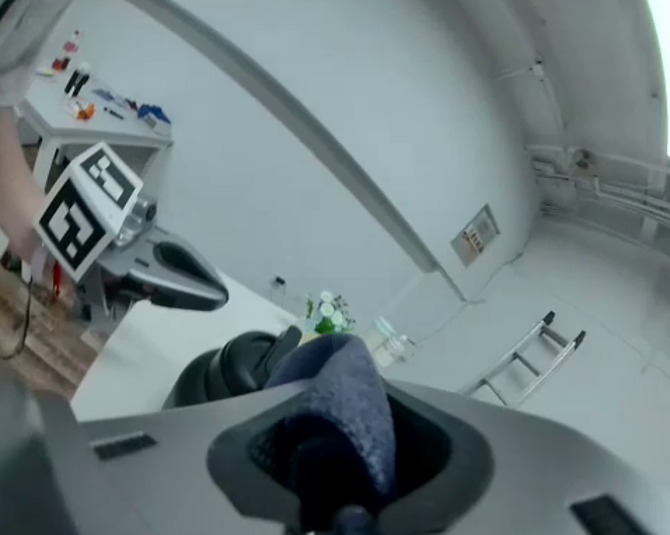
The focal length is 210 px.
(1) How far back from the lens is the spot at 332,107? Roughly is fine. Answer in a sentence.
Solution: The spot at 332,107 appears at a camera distance of 1.2 metres.
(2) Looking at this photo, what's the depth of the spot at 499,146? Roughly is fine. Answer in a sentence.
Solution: The depth of the spot at 499,146 is 1.5 metres.
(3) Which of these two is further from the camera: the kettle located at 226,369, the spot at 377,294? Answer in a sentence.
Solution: Of the two, the kettle located at 226,369 and the spot at 377,294, the farther is the spot at 377,294.
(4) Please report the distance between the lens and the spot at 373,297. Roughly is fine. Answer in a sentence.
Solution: The spot at 373,297 lies at roughly 2.0 metres from the camera.
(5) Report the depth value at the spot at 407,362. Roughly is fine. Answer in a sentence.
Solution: Looking through the camera, the spot at 407,362 is about 2.2 metres away.
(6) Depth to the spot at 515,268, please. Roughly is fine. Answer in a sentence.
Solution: Relative to the camera, the spot at 515,268 sits at a depth of 1.9 metres.
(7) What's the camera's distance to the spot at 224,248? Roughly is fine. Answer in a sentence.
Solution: The depth of the spot at 224,248 is 1.6 metres.
